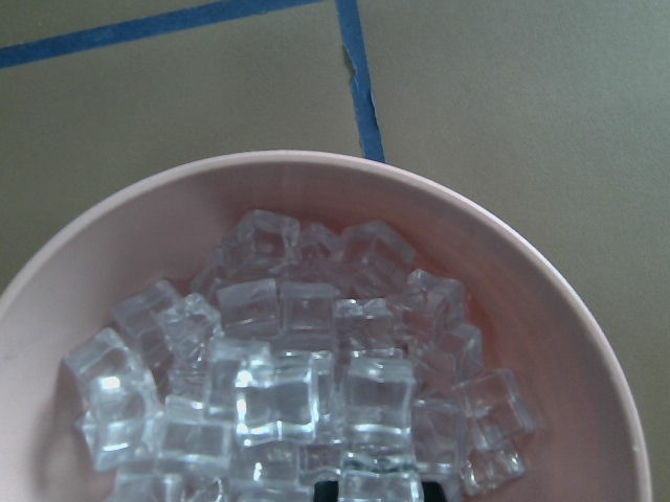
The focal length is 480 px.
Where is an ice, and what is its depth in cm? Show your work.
Position in the image: (247, 303)
Opposite edges: (221, 315), (278, 307)
Apparent size = sqrt((278 - 221)**2 + (315 - 307)**2) = 58 px
Physical size ~ 2.2 cm
Distance from the camera = focal length * physical size / apparent size = 480 * 2.2 / 58 = 18.2 cm
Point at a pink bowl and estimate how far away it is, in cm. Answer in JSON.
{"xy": [154, 230], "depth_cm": 16.4}
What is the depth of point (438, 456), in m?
0.180
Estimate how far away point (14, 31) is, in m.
0.246
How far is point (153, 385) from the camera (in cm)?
17.2
